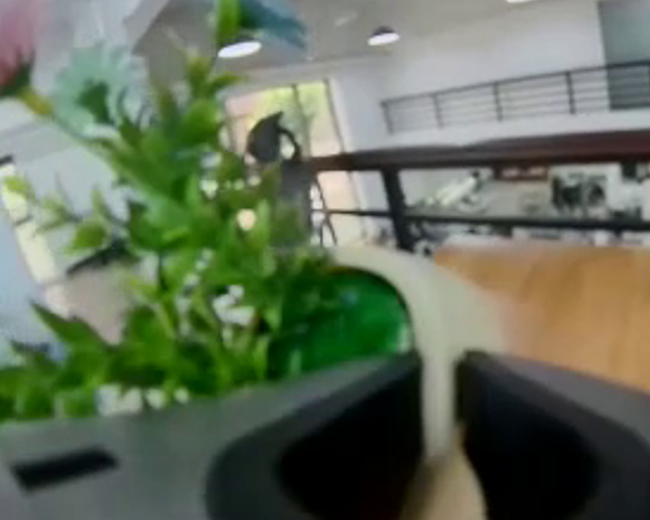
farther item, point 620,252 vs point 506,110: point 506,110
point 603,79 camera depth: 4.09 m
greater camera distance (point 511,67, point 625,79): point 511,67
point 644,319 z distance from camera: 0.42 m
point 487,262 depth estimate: 0.74 m
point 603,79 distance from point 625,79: 0.37 m
